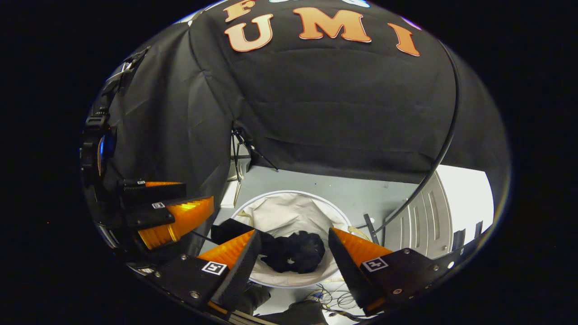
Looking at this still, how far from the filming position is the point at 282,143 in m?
1.074

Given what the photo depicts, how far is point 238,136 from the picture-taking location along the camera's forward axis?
3.298 ft

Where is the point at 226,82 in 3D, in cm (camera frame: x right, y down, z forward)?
(-42.0, -62.9, 74.3)

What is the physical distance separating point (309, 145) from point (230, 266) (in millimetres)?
1007

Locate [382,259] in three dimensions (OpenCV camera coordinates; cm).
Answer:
(6.6, 7.5, 6.6)

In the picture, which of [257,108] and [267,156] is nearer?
[257,108]

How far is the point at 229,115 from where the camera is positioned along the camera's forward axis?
3.004 feet

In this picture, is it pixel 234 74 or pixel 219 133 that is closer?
pixel 234 74

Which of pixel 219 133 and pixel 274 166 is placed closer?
pixel 219 133

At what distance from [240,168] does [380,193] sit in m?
1.321

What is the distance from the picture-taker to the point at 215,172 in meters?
1.113

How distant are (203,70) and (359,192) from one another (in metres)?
1.646

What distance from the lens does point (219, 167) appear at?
1.129 metres

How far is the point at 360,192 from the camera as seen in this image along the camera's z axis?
1.152 meters

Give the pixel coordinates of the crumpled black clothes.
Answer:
(291, 255)

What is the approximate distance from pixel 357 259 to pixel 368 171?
121.9 centimetres

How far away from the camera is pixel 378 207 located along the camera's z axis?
1024 millimetres

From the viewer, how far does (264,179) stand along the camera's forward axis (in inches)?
50.56
